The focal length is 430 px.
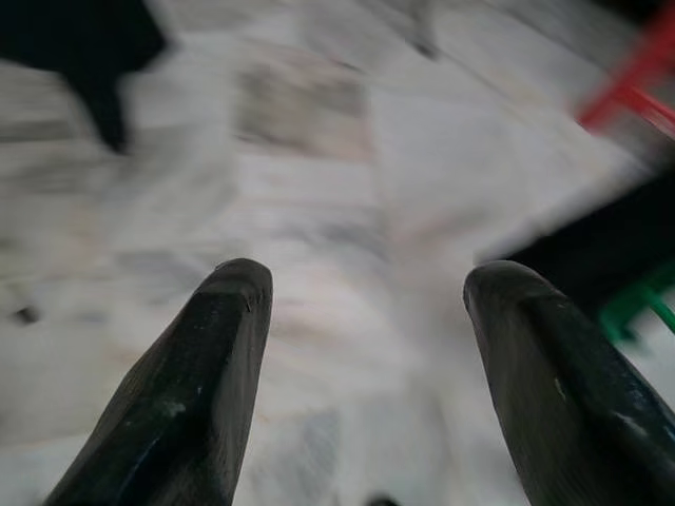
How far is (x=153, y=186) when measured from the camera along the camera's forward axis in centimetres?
87.2

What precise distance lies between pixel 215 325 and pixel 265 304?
2.5 centimetres

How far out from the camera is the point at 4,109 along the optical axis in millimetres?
940

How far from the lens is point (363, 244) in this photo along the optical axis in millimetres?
849

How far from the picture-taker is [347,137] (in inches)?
36.99

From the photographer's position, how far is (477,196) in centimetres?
89.4

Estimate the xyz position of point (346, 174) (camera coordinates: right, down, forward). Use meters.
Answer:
(0.008, -0.166, 0.903)

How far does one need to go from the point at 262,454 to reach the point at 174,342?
72.8 centimetres

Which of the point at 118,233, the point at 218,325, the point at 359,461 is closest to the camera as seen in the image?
the point at 218,325

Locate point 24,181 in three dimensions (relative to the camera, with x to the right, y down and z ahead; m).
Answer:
(-0.650, -0.146, 0.869)

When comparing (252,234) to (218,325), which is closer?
(218,325)

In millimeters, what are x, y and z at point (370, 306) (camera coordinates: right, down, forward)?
(53, 100, 813)

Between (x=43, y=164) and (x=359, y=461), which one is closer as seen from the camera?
(x=359, y=461)

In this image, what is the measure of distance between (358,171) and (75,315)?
2.016 ft

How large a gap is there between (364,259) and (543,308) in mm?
768

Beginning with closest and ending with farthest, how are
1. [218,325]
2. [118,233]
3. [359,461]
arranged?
[218,325], [359,461], [118,233]

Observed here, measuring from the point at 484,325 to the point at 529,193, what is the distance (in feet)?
2.94

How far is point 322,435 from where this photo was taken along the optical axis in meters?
0.73

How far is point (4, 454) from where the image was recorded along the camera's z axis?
77.9 cm

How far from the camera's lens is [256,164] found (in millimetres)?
902

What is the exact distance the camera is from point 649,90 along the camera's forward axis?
105.5cm

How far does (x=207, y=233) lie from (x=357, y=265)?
0.983 feet

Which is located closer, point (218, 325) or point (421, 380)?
point (218, 325)
